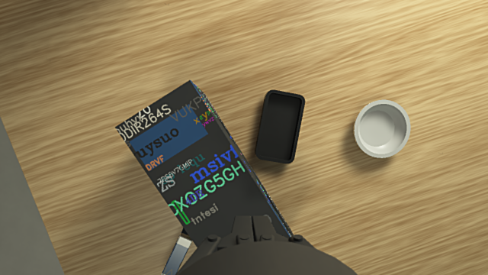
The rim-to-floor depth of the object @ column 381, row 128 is 11 mm.
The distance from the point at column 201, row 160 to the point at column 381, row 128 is 231 mm.
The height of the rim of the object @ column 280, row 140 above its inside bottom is 8 mm.
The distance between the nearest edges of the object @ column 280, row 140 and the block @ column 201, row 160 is 12 mm.
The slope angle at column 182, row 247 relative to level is 0 degrees.
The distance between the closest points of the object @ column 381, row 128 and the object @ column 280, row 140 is 60 mm.
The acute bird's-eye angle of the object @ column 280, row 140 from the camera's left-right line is 80 degrees.
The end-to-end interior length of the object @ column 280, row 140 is 73 mm.
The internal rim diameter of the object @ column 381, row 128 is 58 mm.
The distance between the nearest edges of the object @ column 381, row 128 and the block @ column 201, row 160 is 118 mm.
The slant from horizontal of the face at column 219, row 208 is 0 degrees.
